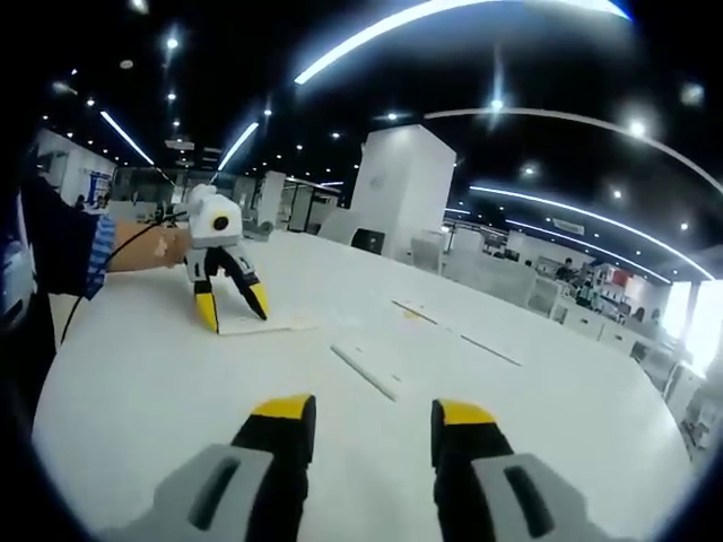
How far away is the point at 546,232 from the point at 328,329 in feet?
17.950

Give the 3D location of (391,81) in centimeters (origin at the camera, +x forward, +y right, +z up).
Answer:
(209.5, 27.6, 245.3)

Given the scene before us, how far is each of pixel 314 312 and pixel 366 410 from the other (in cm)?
19.6

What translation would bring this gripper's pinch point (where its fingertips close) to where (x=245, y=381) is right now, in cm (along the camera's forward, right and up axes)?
(4.2, -11.4, -2.6)

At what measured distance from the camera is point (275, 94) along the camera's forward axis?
2454mm

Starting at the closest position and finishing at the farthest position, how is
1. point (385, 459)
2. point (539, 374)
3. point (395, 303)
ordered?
point (385, 459), point (539, 374), point (395, 303)

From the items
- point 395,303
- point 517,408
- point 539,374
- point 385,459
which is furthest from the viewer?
point 395,303

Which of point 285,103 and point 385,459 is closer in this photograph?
point 385,459

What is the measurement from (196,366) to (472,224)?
17.437ft

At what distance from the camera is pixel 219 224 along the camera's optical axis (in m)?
0.268

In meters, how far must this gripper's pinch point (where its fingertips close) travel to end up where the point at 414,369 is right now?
0.131

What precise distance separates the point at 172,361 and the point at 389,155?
10.345 ft

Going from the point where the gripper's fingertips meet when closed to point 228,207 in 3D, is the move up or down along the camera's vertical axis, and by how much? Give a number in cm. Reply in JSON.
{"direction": "up", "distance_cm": 16.0}

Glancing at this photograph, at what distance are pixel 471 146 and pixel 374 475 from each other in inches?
158.43

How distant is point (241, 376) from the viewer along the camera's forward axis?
0.566 feet

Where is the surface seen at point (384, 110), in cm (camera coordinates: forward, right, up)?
(266.8, 22.4, 243.4)

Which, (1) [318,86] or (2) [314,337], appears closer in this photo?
(2) [314,337]

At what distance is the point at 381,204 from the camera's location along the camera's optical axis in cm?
283.9

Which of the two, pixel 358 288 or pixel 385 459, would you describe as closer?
pixel 385 459

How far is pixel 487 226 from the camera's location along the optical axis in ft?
15.207

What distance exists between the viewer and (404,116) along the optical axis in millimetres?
2731

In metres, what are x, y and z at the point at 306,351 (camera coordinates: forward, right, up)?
(0.239, -0.065, -0.071)

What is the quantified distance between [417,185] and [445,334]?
2.731 meters

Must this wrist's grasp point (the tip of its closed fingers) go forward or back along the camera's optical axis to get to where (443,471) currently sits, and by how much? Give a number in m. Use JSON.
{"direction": "back", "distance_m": 0.068}

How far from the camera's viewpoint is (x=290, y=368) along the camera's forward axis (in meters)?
0.205

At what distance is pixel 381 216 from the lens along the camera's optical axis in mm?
2850

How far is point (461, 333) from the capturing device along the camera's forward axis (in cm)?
37.6
